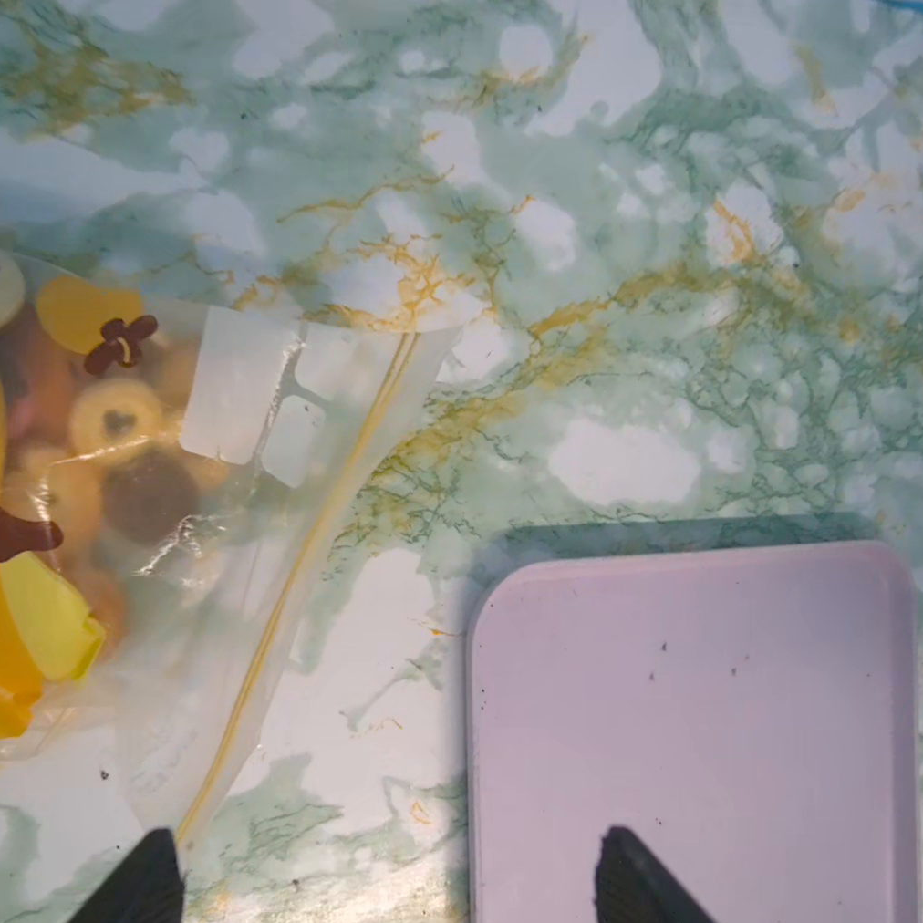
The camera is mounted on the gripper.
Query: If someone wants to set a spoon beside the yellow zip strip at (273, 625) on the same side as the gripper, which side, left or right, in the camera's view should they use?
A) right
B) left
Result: A
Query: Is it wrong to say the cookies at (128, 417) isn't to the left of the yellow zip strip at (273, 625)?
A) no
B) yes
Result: B
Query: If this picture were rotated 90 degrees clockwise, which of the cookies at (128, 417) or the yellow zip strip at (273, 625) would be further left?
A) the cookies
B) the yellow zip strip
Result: B
